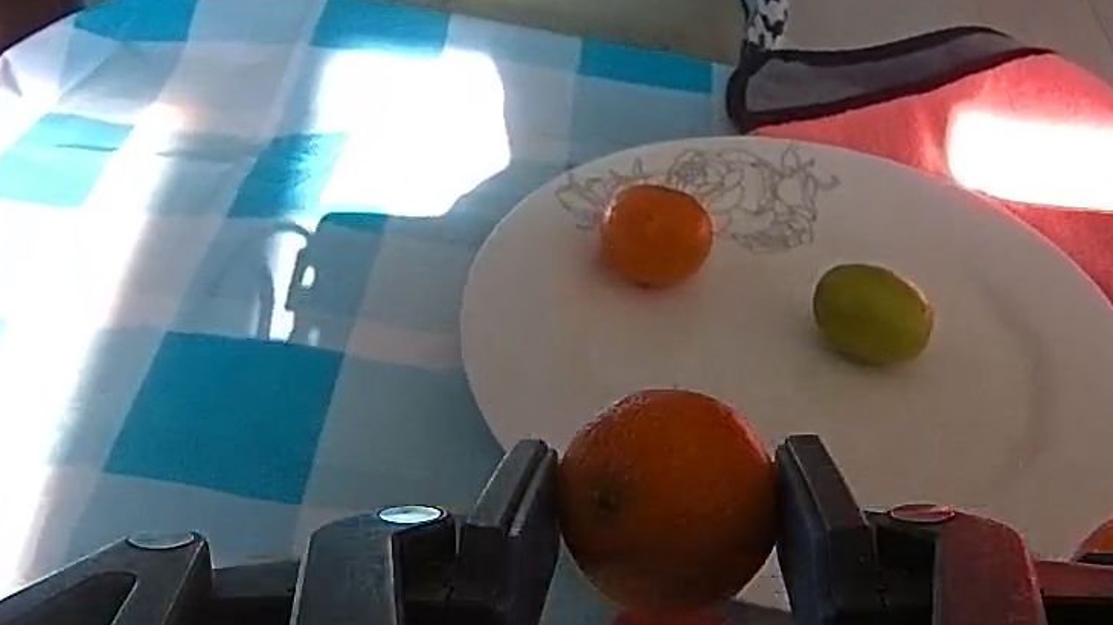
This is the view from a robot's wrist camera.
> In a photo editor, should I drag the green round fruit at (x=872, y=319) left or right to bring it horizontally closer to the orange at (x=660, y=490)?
left
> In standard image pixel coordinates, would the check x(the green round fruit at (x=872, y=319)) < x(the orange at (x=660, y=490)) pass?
no
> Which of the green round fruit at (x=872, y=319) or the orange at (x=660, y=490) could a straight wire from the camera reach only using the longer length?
the green round fruit
